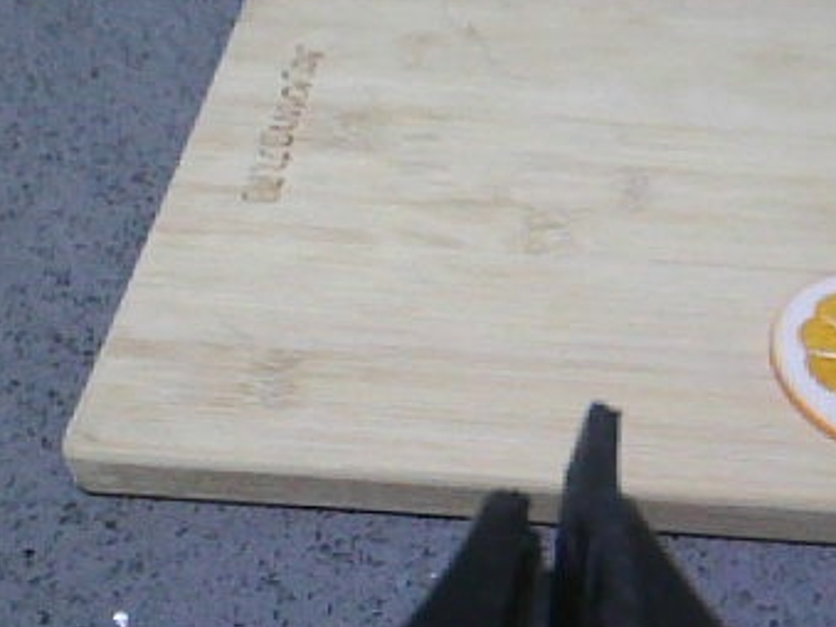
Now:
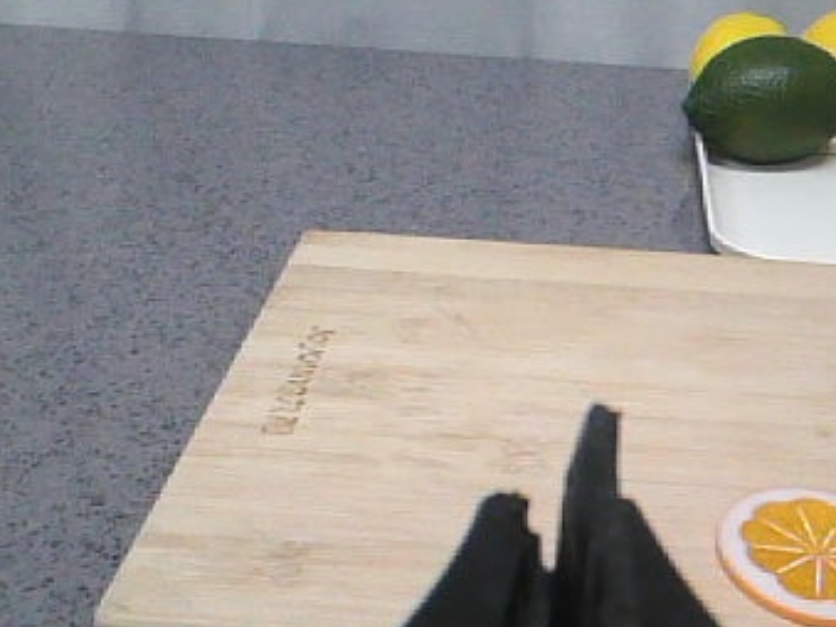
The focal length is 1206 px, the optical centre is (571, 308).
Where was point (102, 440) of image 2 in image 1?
[64, 197]
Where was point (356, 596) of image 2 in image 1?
[357, 421]
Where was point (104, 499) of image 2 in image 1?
[71, 277]
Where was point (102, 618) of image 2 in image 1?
[70, 449]
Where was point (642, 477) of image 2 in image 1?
[687, 259]
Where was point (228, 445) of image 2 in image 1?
[203, 218]
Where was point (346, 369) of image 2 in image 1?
[338, 108]
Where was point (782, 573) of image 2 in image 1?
out of view
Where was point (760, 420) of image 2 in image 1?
[828, 174]
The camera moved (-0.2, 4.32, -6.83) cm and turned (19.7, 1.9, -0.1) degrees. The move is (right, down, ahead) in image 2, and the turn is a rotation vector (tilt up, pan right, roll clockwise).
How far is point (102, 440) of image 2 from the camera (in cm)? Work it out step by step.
Match in image 1: (64, 197)
Lens distortion: small
With the camera's turn undone = (64, 197) rotated by (-19.7, -1.9, 0.1) degrees = (1, 619)
Shift in y = 619 - 440 = 179 px
Pixels from centre = 619 - 308 = 311 px
Depth = (focal length * move down - pixels from centre * move ahead) / shift = (1206 * 4.32 - 311 * (-6.83)) / 179 = (5209.92 - (-2124.13)) / 179 = 7334.05 / 179 = 41.0 cm
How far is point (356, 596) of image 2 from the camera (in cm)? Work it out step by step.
Match in image 1: (357, 421)
Lens distortion: small
With the camera's turn undone = (357, 421) rotated by (-19.7, -1.9, 0.1) degrees = (291, 874)
Shift in y = 874 - 596 = 278 px
Pixels from centre = 874 - 308 = 566 px
Depth = (focal length * move down - pixels from centre * move ahead) / shift = (1206 * 4.32 - 566 * (-6.83)) / 278 = (5209.92 - (-3865.78)) / 278 = 9075.7 / 278 = 32.6 cm
